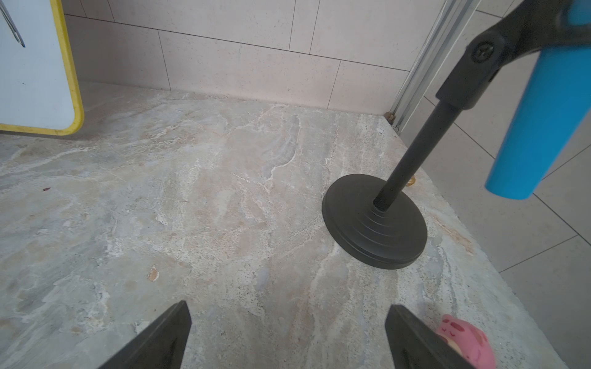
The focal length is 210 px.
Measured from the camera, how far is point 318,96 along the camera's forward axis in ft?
1.352

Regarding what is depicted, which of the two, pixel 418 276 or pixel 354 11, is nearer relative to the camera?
pixel 418 276

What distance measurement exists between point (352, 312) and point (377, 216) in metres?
0.098

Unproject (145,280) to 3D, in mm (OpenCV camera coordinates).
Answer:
(-114, 64, 167)

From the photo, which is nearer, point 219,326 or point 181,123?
point 219,326

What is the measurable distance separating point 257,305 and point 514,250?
29.7 centimetres

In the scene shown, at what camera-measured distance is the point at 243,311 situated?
6.45 inches

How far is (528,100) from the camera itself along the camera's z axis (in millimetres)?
108

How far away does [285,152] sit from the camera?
0.993 ft

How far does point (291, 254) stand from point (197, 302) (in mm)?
88

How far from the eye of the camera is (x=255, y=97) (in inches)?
15.87

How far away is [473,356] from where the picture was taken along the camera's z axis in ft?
0.456

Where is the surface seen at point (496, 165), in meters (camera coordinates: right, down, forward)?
(0.128, -0.017, 0.125)

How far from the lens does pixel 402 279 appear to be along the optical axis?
20.3cm

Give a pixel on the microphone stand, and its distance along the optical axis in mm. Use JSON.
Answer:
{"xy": [374, 224], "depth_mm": 219}

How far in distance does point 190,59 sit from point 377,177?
35.5 centimetres

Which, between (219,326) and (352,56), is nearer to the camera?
(219,326)

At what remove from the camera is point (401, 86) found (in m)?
0.419
